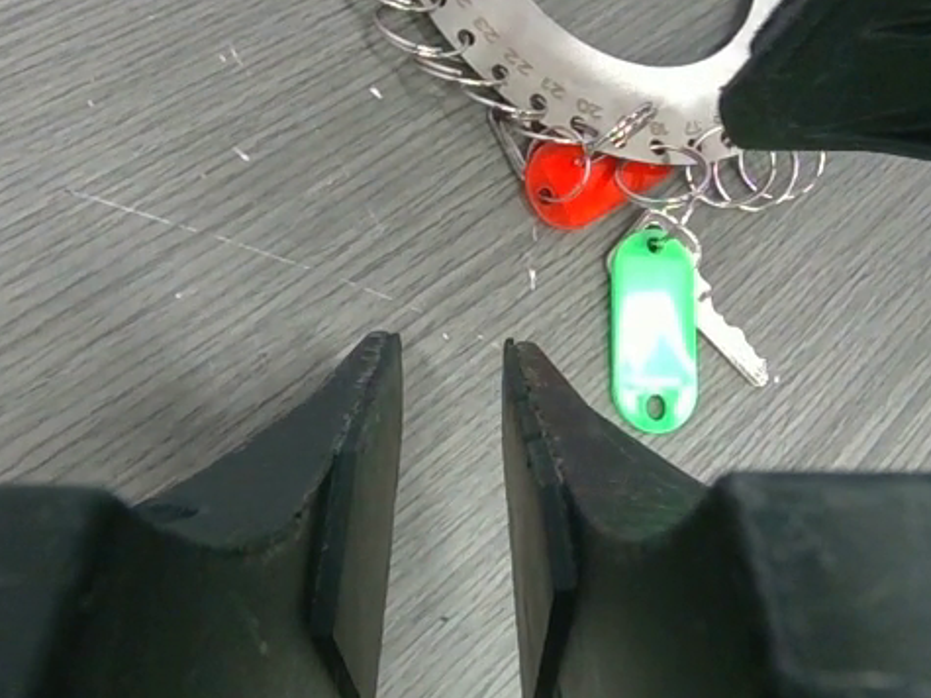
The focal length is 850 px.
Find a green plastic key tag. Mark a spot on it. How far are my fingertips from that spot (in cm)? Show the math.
Where the fingertips would meet: at (448, 356), depth: about 14.9 cm
Green plastic key tag: at (655, 273), depth: about 20.6 cm
Ahead = object depth - fingertip depth = 20.6 - 14.9 = 5.7 cm
Right of the fingertips: about 4.9 cm
Down from the fingertips: about -1.3 cm
Distance = sqrt(ahead^2 + right^2 + down^2) = sqrt(5.7^2 + 4.9^2 + (-1.3)^2) = 7.6 cm
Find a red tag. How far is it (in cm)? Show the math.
Pixel: (575, 195)
Opposite edges: (587, 224), (602, 155)
Apparent size = sqrt((602 - 587)^2 + (224 - 155)^2) = 71 px
True size: about 1.7 cm
Distance = focal length * true size / apparent size = 850 * 1.7 / 71 = 20.4 cm
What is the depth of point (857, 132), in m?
0.152
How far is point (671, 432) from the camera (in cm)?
20.4
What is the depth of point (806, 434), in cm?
21.8
